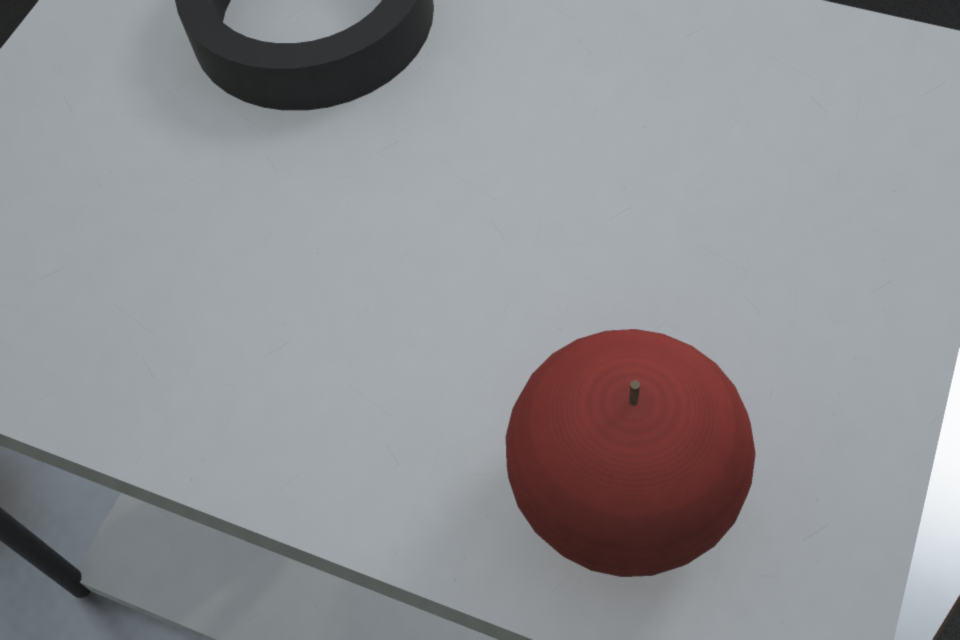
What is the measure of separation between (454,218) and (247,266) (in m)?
0.077

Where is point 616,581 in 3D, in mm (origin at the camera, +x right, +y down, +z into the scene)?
(41, 79, 340)

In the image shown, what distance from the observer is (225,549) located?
2.143 feet

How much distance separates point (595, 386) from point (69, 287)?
0.212 metres

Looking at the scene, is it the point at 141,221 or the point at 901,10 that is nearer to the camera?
the point at 141,221

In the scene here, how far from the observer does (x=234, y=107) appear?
0.446m

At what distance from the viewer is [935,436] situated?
0.356m

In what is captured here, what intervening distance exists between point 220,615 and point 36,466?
0.170 m

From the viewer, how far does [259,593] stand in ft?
2.095

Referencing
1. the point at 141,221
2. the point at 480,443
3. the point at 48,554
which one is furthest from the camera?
the point at 48,554

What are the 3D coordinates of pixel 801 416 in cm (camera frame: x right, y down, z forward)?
(10.4, 3.1, 36.2)

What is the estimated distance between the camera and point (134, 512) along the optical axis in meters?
0.669

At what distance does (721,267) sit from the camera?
0.393 m

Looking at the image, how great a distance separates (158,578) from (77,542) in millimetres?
69

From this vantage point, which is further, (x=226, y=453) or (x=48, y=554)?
(x=48, y=554)

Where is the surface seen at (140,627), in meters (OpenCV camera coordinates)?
(-0.197, 0.178, 0.651)

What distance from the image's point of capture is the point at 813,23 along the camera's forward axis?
446 mm

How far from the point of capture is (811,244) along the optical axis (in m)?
0.395

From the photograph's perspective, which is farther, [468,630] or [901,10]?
[901,10]

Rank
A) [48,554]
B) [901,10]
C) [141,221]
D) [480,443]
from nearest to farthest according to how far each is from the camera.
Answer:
[480,443] → [141,221] → [48,554] → [901,10]

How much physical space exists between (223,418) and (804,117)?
24.0 centimetres

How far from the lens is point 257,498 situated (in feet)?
1.188

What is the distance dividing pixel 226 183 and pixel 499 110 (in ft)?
0.356
